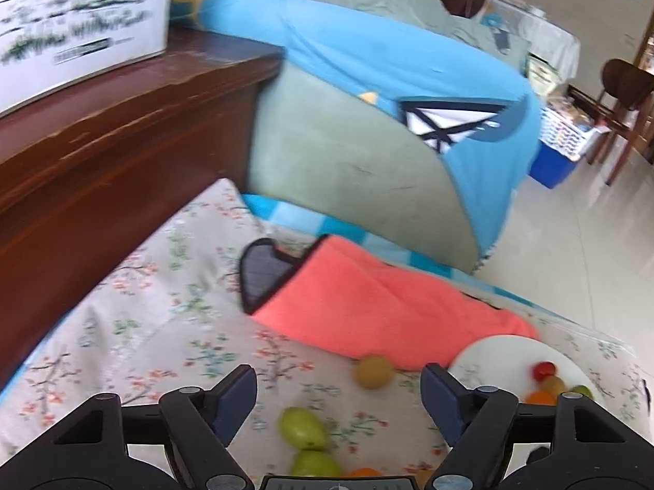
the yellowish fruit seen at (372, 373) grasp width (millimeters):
30
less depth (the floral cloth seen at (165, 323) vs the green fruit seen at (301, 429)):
green fruit
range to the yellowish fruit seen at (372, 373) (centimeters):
30
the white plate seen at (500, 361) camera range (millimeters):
341
